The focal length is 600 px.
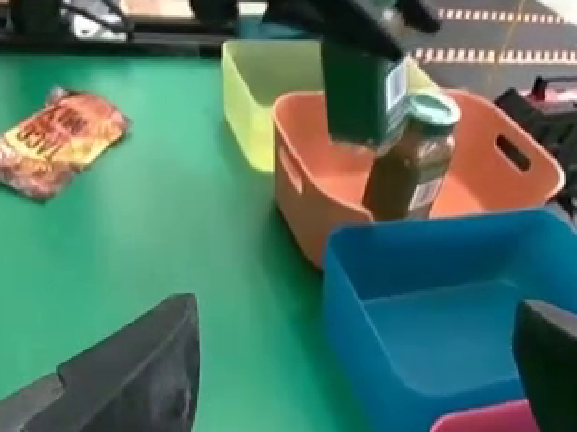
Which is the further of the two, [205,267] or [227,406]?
[205,267]

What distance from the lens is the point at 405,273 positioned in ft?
1.371

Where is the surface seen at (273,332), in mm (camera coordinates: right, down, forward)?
(-9, 76, 388)

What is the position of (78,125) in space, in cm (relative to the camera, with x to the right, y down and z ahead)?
(-17.2, -7.5, 49.7)

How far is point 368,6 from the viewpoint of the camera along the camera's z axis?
322 millimetres

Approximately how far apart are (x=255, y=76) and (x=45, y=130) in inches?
8.00

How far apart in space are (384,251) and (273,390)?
116mm

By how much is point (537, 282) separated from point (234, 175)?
0.257 meters

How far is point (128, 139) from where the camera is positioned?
0.531m

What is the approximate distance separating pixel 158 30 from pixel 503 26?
133.65 inches

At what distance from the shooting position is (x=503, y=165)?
19.77 inches

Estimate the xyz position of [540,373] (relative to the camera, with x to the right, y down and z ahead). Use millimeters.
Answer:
(40, 25, 94)

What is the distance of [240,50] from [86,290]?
0.282 metres

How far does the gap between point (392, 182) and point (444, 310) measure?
4.06 inches

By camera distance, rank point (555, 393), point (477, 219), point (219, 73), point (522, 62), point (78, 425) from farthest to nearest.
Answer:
1. point (522, 62)
2. point (219, 73)
3. point (477, 219)
4. point (555, 393)
5. point (78, 425)

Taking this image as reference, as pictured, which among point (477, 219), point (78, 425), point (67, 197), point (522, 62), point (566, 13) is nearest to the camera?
point (78, 425)

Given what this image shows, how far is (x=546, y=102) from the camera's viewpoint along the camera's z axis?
1.868 metres

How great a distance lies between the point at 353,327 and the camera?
0.345 meters

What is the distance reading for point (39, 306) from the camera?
14.68 inches

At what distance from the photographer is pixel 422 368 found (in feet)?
1.248

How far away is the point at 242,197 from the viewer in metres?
0.493

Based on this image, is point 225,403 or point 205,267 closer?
point 225,403

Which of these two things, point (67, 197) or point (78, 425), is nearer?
point (78, 425)
